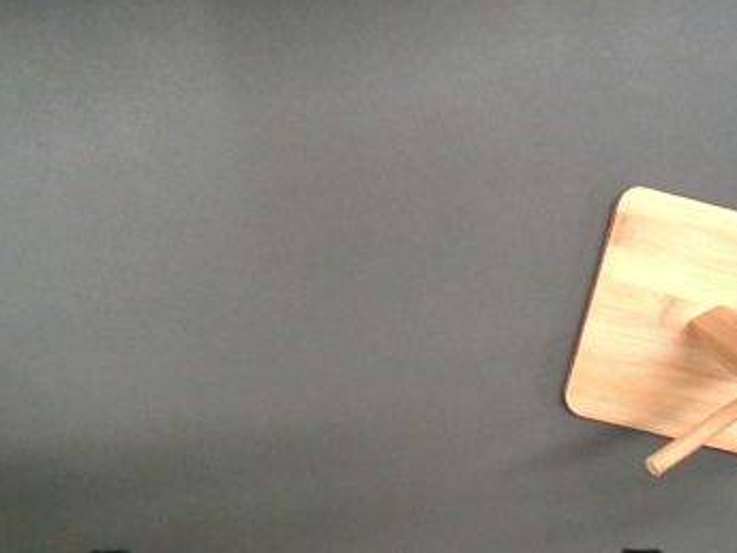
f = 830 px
### Quick one: depth of the spot at pixel (x=461, y=292)? I need it in metres. No need to be exact.
0.57 m

### Give the depth of the spot at pixel (x=570, y=251) relative to the camera. I need it in metres. No need to be exact.
0.57 m

### How far into the scene is the spot at pixel (x=191, y=219), counting from the camera? I need it in metres. No need to be exact.
0.58 m

